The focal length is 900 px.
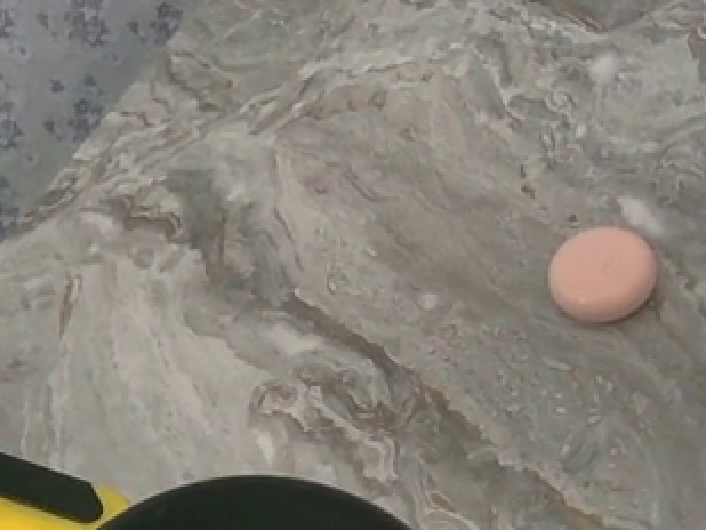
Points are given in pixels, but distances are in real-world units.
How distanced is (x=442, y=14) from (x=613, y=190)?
0.671 feet

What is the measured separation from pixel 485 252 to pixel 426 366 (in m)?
0.073

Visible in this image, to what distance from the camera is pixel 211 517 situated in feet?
0.299

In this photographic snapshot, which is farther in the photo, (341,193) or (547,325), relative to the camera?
(341,193)

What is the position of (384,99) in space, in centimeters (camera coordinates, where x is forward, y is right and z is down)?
(58.8, 2.0, -10.5)

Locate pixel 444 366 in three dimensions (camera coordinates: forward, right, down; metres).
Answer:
(0.451, 0.046, 0.052)

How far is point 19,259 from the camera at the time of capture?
65.6cm

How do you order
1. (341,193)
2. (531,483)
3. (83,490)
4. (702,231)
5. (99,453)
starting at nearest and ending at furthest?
(83,490)
(531,483)
(702,231)
(99,453)
(341,193)

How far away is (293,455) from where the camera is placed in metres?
0.457

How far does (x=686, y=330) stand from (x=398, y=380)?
14.0 centimetres

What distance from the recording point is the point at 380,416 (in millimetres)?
449

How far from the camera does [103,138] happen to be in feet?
2.296

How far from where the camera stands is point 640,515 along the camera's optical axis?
1.214 feet

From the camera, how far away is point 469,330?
458 mm

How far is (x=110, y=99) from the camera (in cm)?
79.6

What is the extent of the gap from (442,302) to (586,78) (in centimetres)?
16.0

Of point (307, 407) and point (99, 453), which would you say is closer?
point (307, 407)

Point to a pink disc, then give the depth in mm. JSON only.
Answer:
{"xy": [602, 275], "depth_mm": 424}
